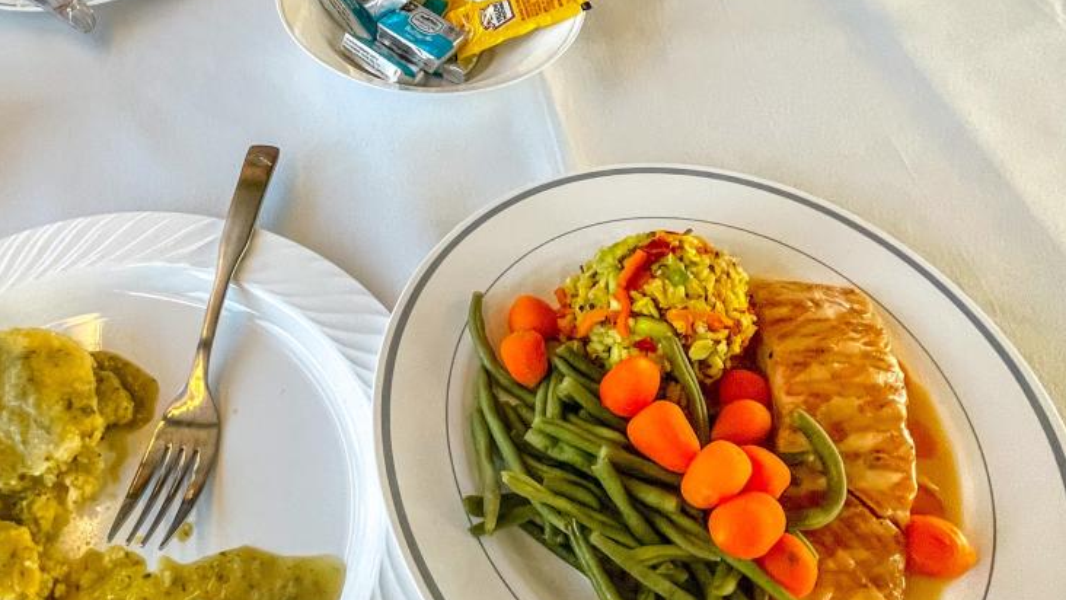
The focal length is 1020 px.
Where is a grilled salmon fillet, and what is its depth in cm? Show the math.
Position in the image: (839, 385)
Opposite edges: (784, 283), (906, 525)
Size in the image = √((906 - 784)² + (525 - 283)²) = 271 px
Physical size ≈ 9.3 cm
Depth = focal length · physical size / size in the image = 1020 · 9.3 / 271 = 35.0 cm
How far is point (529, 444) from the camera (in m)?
0.353
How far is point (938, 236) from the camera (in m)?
0.422
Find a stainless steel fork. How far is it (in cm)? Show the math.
Position in the image: (194, 399)
Opposite edges: (144, 545), (264, 146)
Size in the image = √((264 - 144)² + (545 - 146)²) = 417 px
Physical size ≈ 14.9 cm
Depth = focal length · physical size / size in the image = 1020 · 14.9 / 417 = 36.4 cm
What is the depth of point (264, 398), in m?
0.374
